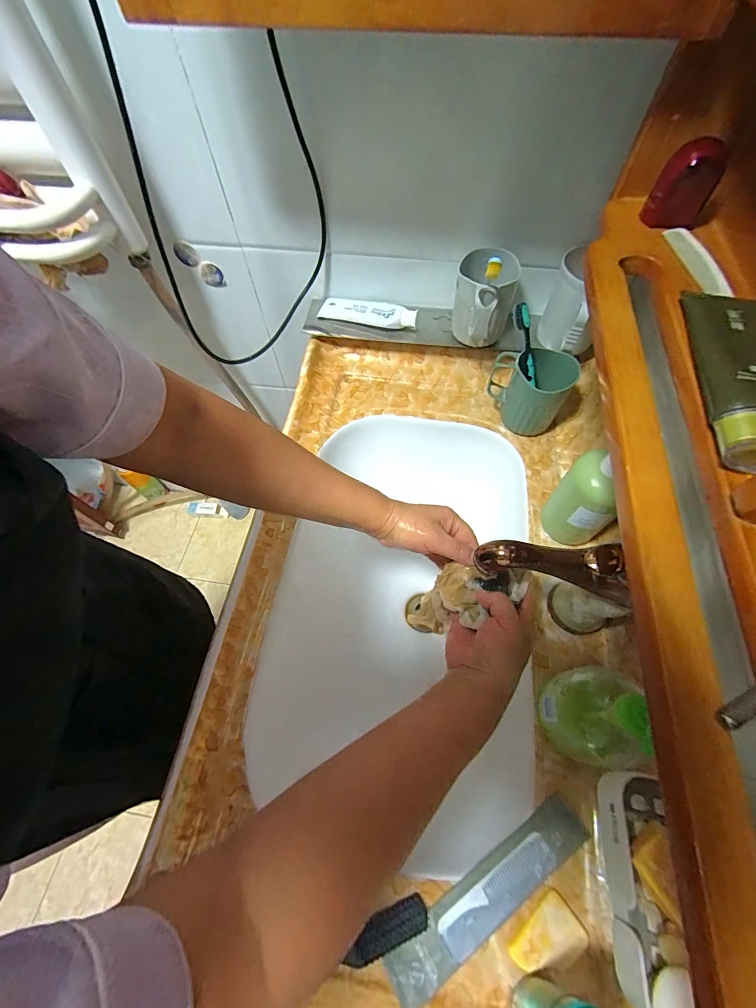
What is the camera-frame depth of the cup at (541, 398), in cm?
56.6
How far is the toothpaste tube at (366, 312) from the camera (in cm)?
63.1
